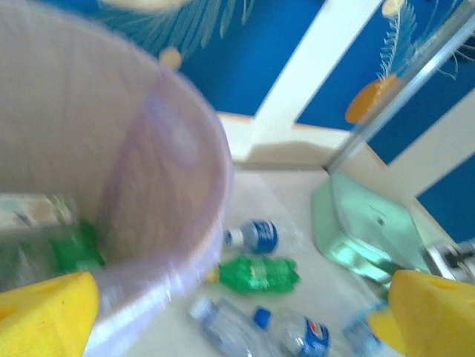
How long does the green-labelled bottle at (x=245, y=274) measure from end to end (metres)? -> about 0.148m
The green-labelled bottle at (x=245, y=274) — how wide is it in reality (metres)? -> about 0.052m
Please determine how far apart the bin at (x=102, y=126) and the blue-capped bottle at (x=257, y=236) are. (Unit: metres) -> about 0.312m
